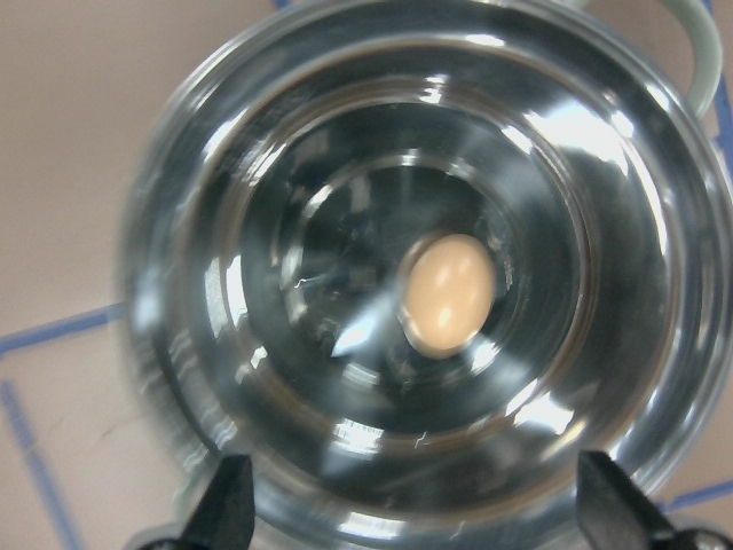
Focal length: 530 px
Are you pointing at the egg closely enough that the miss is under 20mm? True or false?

False.

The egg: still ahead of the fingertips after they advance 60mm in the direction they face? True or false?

True.

